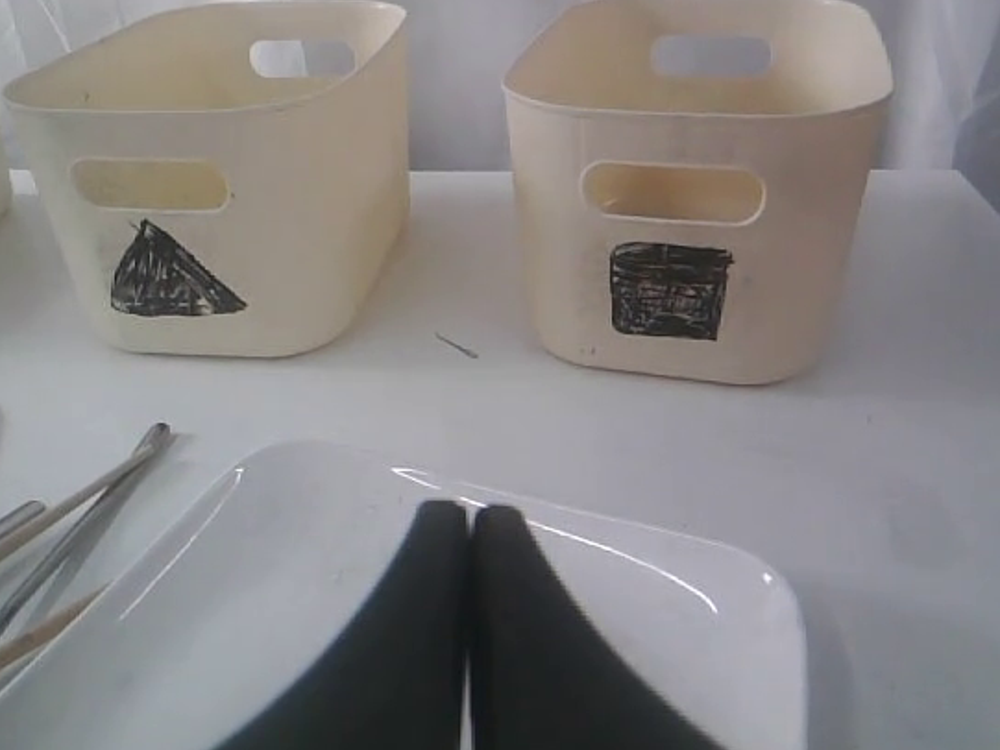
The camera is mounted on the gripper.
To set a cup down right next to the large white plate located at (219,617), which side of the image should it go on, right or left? left
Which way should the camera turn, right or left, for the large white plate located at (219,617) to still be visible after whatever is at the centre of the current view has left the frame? left
